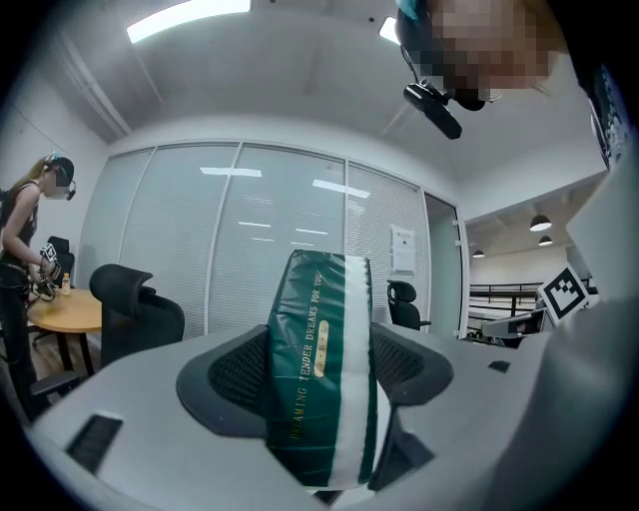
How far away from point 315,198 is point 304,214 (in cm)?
19.1

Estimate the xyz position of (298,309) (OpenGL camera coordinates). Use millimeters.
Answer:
(-13, -37, -95)

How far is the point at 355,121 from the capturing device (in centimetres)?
161.1

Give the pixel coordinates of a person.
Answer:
[25,251]

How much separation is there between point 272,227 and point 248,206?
277 mm

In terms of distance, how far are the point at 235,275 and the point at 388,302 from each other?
129.2 cm

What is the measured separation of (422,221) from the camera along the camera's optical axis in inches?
63.30

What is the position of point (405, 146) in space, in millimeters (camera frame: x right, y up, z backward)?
(1327, 1611, -1773)

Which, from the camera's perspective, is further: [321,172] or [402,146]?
[402,146]

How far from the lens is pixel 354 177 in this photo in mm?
1450

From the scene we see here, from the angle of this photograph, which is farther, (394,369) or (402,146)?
(402,146)

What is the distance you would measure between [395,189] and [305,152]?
1102mm

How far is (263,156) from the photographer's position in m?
1.25

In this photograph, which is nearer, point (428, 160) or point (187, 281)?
point (187, 281)

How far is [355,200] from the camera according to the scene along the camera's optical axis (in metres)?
1.41

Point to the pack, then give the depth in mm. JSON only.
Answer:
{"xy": [321, 374], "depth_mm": 70}

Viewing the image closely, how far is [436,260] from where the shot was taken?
172.6 centimetres

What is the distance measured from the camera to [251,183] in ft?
3.91

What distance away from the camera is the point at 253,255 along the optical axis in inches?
44.15
